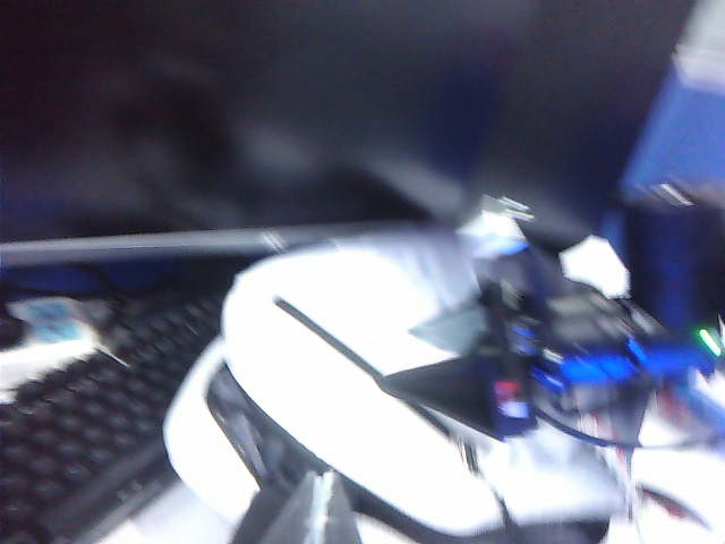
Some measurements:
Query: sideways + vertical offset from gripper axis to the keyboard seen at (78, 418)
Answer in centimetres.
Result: left by 20.6, down by 19.5
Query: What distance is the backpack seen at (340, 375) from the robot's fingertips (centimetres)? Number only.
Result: 30.9
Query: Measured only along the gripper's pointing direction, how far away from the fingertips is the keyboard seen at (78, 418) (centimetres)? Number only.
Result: 21.1
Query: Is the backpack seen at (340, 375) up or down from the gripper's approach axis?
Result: down
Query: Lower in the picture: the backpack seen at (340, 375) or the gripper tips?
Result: the gripper tips
